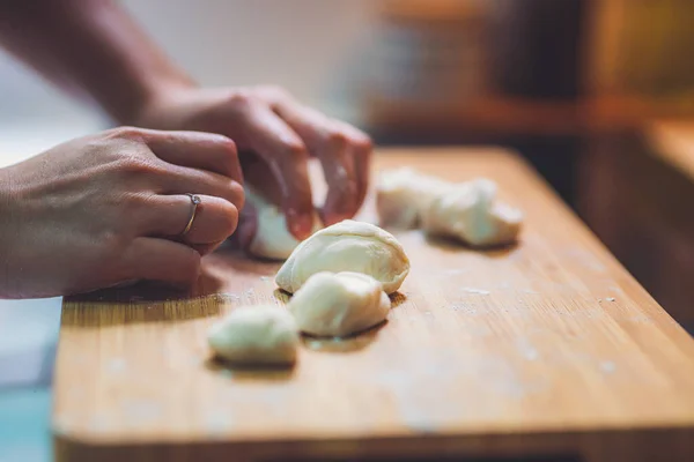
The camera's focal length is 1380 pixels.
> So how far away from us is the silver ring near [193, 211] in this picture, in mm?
611 mm
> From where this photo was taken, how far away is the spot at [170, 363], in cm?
53.8 cm
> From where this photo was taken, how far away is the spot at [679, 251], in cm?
84.4 cm
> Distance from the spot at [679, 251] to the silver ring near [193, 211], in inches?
14.1 in
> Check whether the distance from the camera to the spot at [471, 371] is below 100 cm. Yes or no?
Yes
